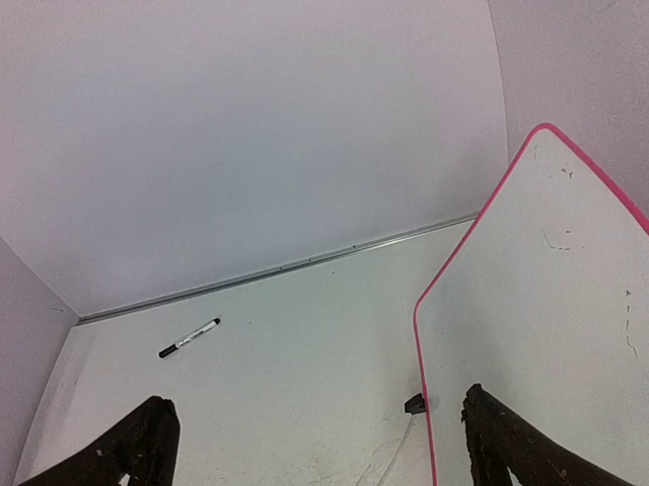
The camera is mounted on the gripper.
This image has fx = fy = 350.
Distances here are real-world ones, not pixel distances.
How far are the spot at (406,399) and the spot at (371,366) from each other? roughly 7.1 cm
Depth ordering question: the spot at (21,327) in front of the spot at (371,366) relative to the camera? no
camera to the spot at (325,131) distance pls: roughly 51.1 cm
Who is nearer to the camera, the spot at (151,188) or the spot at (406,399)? the spot at (406,399)
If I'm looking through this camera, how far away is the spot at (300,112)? roughly 49.1 cm
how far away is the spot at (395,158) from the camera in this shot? roughly 54.1 cm
